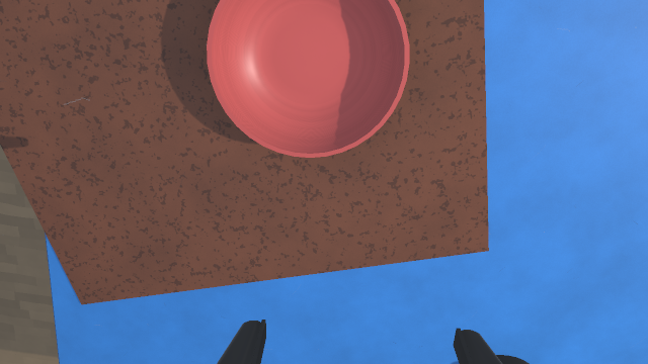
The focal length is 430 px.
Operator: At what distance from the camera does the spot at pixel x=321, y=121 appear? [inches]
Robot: Roughly 12.0 in.
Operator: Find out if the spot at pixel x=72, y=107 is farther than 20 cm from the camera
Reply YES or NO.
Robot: YES
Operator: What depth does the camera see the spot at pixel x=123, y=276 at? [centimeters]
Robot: Roughly 37.5 cm.
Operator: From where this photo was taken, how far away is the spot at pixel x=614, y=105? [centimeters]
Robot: Estimated at 30.8 cm.
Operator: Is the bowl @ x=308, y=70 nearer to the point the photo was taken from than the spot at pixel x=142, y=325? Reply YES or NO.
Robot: YES
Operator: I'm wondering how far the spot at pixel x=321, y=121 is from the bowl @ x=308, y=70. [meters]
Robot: About 0.036 m, straight-line.
